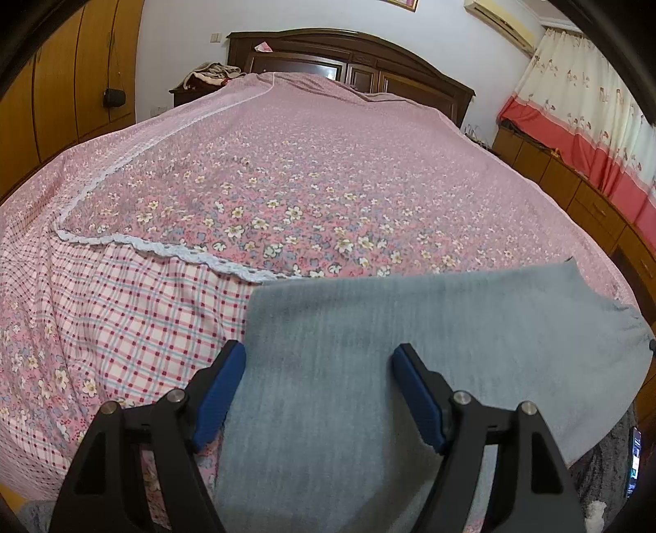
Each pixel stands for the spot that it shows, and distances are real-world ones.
Judging from the image, how far is pixel x=393, y=401 from pixel x=381, y=95? Reply in plain English. -> Around 212.7 cm.
Judging from the image, how far is pixel x=351, y=433 from pixel x=409, y=341? Reply in plain English. -> Around 5.1 cm.
Judging from the image, how far is pixel x=499, y=142 from pixel x=436, y=386? Reply in plain English. -> Around 321.4 cm.
